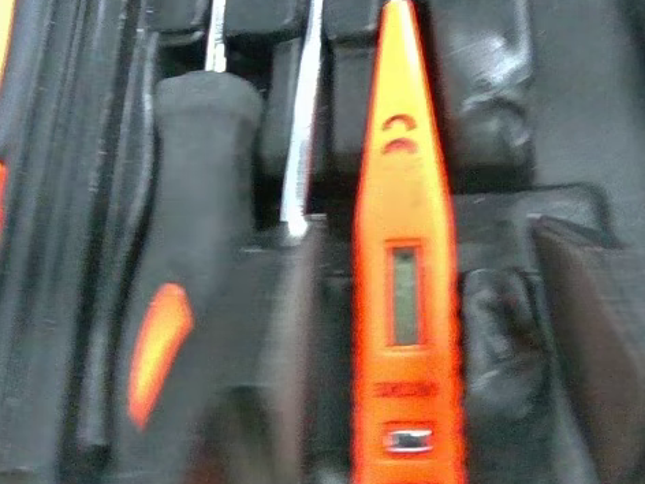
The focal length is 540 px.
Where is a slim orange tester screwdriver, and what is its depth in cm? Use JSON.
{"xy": [407, 442], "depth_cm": 8.8}
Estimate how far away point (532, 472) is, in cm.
9.2
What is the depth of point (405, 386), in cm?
9.1
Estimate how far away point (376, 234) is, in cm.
9.9
